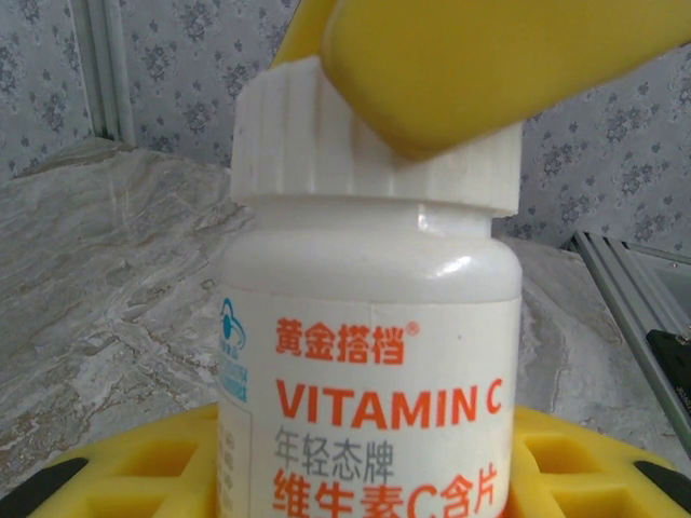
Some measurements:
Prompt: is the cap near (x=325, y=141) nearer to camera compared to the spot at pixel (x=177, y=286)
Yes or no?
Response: Yes.

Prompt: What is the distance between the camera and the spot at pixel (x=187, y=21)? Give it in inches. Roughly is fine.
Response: That's 22 inches.

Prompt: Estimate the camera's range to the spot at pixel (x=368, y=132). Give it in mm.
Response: Somewhere near 51 millimeters.

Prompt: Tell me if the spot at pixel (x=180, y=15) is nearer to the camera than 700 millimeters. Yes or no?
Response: Yes.

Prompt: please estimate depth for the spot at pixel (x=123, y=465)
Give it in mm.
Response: Approximately 64 millimeters.

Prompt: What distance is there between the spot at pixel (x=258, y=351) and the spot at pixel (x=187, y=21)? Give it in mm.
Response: Just about 626 millimeters.

